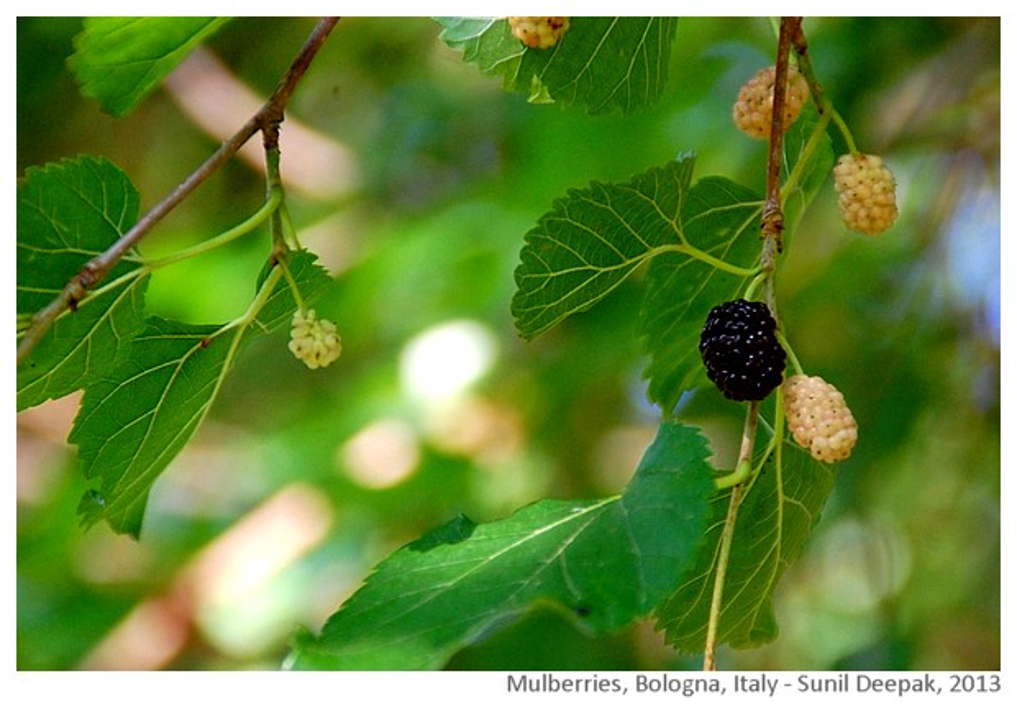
the green leaf near [527, 566] overall length:
0.073 metres.
the ripe black mulberry near [742, 350] width (real):
0.014 metres.
the thin stem near [174, 196] distance from lens:
0.298 metres.
width across the unripe white mulberry near [819, 417]:
0.011 metres.
